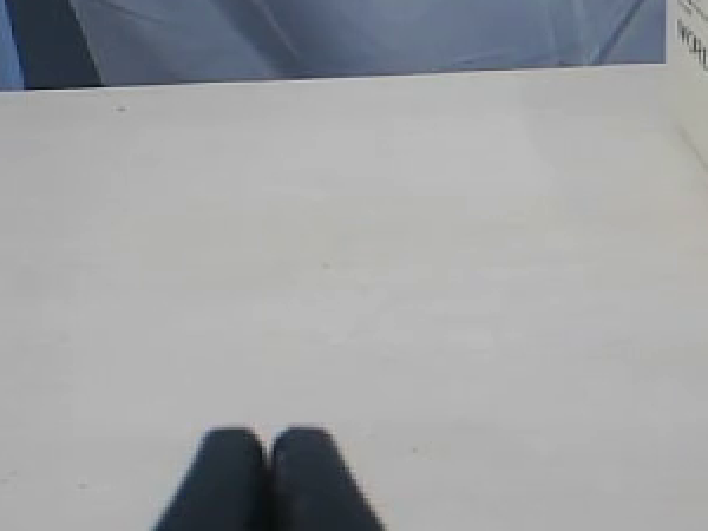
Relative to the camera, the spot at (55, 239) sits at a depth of 0.564 m.
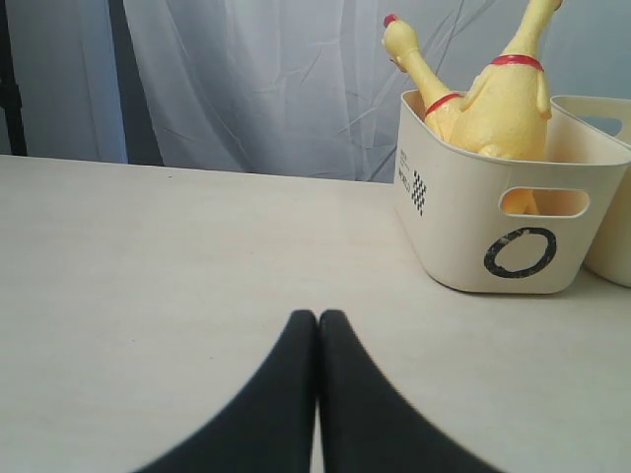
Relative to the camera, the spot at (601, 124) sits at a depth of 0.710 m.
